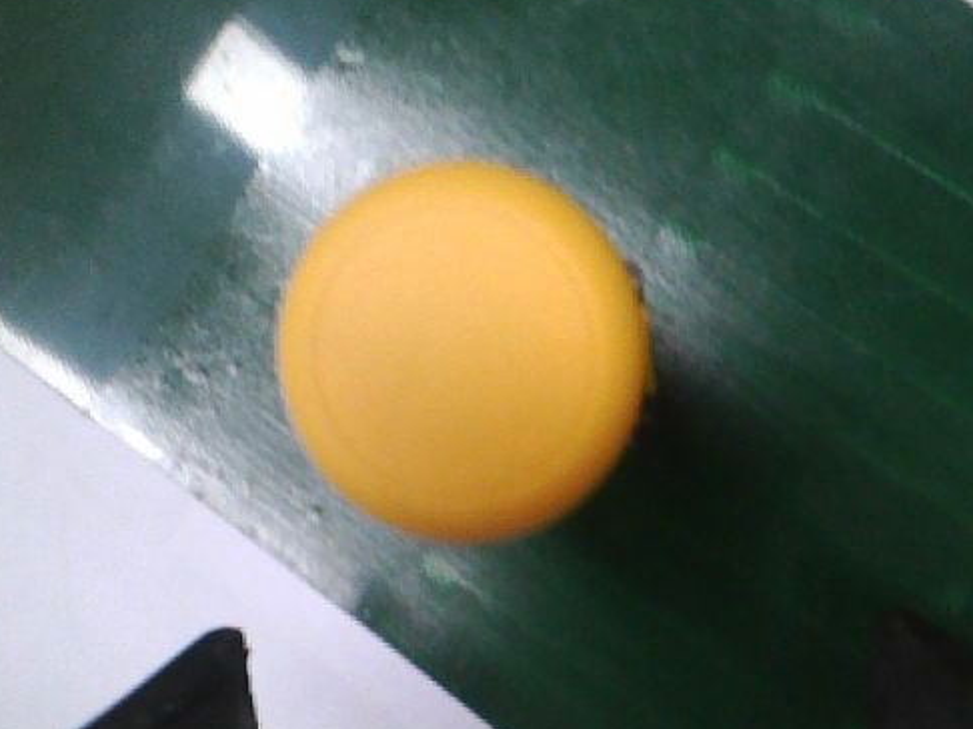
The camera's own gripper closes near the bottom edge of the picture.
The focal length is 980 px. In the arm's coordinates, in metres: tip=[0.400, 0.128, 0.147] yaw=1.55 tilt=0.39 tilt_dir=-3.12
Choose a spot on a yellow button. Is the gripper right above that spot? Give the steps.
Yellow button: pixel (467, 345)
Where the gripper would land: (585, 618)
Error right in the image ≈ -0.009 m
Error up in the image ≈ 0.038 m
Image right, in the arm's axes = (cos(yaw), sin(yaw)) = (cos(1.55), sin(1.55)) = (0.021, 1.000)
Image up, in the arm's axes = (-sin(yaw), cos(yaw)) = (-1.000, 0.021)
Move = error right · image right + error up · image up = -0.009 · (0.021, 1.000) + 0.038 · (-1.000, 0.021) = (-0.038, -0.008) m
Target = tip + move = (0.400, 0.128) + (-0.038, -0.008) = (0.362, 0.120) m
Distance to move = √((-0.038)² + (-0.008)²) = 0.039 m
Lined up (within 0.02 m)? 0.039 ≥ 0.02, so no
